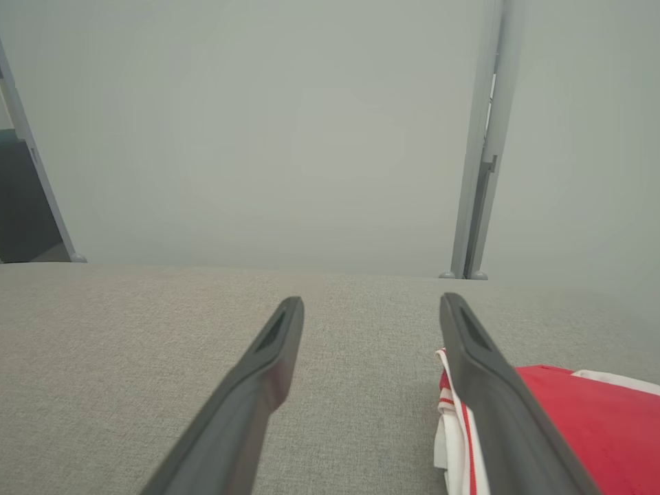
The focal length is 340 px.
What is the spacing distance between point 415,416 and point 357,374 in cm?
6.3

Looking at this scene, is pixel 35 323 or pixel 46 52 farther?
pixel 46 52

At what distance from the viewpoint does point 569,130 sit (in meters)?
0.594

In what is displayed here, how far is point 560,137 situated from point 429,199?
0.876 feet

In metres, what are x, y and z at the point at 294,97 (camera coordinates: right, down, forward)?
(-0.067, -0.288, 0.681)

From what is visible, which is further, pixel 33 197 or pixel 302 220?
pixel 33 197

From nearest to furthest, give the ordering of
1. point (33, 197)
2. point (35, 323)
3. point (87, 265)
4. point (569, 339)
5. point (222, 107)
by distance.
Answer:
1. point (569, 339)
2. point (35, 323)
3. point (87, 265)
4. point (222, 107)
5. point (33, 197)

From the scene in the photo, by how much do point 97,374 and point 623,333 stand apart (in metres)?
0.513

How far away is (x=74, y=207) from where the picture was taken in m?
0.851

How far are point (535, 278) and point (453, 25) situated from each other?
53.9 centimetres

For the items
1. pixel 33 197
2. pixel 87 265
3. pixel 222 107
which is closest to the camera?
pixel 87 265

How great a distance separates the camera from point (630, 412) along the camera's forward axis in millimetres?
181

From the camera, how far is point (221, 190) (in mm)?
777

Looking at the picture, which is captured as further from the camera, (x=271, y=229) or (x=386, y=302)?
(x=271, y=229)

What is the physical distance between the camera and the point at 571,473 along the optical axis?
4.9 cm

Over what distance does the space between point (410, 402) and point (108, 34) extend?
81.7 cm

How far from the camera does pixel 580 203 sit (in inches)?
25.04

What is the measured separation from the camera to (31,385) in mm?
304

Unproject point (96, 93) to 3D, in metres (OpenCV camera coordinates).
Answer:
(-0.459, -0.303, 0.728)

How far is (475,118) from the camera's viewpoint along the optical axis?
63.5 centimetres

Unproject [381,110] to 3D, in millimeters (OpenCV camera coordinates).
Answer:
(98, -263, 663)

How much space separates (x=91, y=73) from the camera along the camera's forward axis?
2.345 ft

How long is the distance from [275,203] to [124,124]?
33.6 cm
